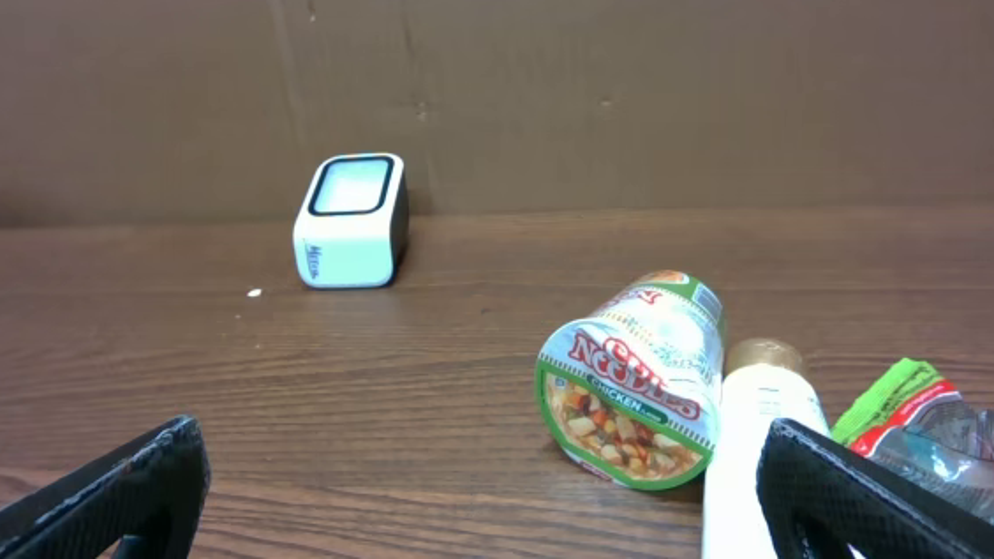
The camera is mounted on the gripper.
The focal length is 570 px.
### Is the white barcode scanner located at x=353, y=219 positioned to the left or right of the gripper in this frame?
left

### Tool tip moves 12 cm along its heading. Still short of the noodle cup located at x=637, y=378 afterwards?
yes

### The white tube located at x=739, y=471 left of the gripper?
no

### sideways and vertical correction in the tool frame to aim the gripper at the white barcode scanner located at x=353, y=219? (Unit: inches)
left 4.5 in, down 4.8 in

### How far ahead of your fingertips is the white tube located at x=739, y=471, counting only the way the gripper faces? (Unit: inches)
4.7 in

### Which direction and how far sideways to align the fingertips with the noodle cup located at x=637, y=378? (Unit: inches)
right 2.9 in

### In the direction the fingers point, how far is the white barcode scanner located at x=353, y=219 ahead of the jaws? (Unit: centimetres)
39.1 cm

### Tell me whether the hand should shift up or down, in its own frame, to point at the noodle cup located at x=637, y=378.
down

